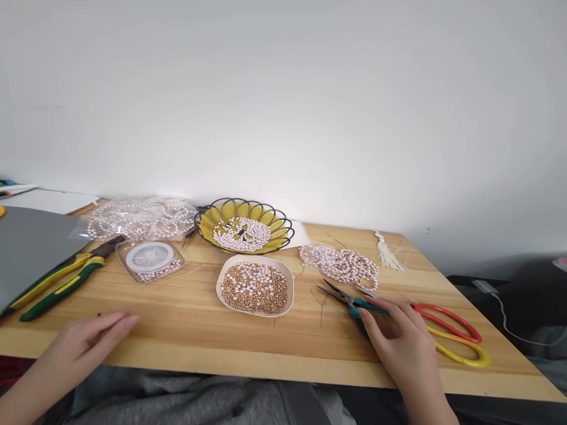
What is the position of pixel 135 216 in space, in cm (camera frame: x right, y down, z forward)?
(-32.9, 1.1, 34.6)

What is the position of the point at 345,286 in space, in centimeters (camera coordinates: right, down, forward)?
(11.4, 19.3, 39.8)

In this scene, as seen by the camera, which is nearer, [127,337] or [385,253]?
[127,337]

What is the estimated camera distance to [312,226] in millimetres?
545

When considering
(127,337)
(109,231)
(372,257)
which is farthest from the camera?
(372,257)

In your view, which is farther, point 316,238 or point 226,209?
point 316,238

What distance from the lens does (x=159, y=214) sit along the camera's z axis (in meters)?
0.366

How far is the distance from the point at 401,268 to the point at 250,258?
14.07 inches

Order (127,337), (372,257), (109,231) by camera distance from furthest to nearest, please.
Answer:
(372,257) → (109,231) → (127,337)

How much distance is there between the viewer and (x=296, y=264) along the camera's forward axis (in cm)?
41.1

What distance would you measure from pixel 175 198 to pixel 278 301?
1.263ft

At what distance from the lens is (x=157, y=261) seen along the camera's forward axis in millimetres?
300

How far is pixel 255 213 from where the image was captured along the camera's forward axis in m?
0.480

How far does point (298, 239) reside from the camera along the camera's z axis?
18.68 inches

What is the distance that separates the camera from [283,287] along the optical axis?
1.133 feet

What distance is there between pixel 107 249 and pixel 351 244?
56.0cm

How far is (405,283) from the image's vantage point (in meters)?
0.463

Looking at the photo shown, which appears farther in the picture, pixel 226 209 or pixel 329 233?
pixel 329 233

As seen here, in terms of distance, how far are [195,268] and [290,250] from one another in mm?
215

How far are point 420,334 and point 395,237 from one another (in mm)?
361

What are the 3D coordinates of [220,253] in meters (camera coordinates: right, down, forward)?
(-0.138, 0.121, 0.384)

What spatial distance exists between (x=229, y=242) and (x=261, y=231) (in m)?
0.091

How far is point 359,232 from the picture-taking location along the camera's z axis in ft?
1.953
